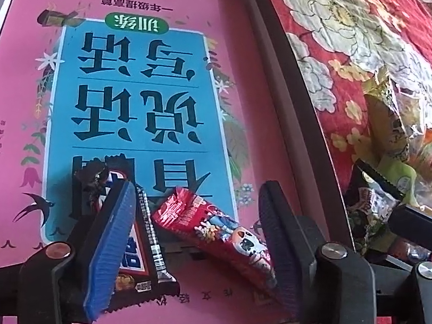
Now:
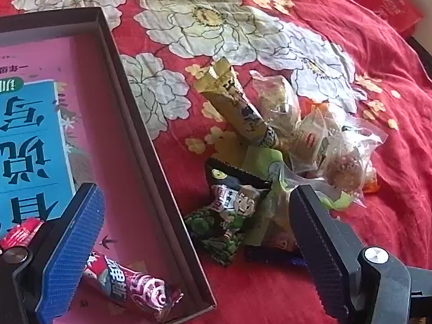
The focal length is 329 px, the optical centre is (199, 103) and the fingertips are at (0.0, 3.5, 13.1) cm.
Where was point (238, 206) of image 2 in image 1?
[381, 212]
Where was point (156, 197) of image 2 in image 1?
[311, 186]
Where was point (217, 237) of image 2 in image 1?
[358, 238]
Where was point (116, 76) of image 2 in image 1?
[272, 49]
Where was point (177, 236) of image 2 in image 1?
[335, 232]
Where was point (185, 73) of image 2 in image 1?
[329, 66]
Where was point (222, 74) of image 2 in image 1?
[382, 82]
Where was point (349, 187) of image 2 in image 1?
out of view
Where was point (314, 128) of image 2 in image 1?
out of view
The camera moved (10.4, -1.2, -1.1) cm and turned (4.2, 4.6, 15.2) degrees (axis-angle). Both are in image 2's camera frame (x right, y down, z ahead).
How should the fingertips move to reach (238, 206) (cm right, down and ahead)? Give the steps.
In image 1: (381, 212)
Lens distortion: too large to triangulate
Depth ≈ 21.5 cm
Right of the camera ≈ 2.6 cm
Down from the camera ≈ 7.0 cm
Offset = (right, down, depth) − fingertips = (2.6, 7.0, 21.5) − (0.0, 3.5, 13.1) = (2.6, 3.5, 8.4) cm
Between the fingers? no
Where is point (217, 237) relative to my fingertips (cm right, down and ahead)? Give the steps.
In image 1: (358, 238)
Lens distortion: too large to triangulate
Depth ≈ 20.8 cm
Right of the camera ≈ 1.2 cm
Down from the camera ≈ 9.0 cm
Offset = (right, down, depth) − fingertips = (1.2, 9.0, 20.8) − (0.0, 3.5, 13.1) = (1.2, 5.5, 7.7) cm
Between the fingers? no
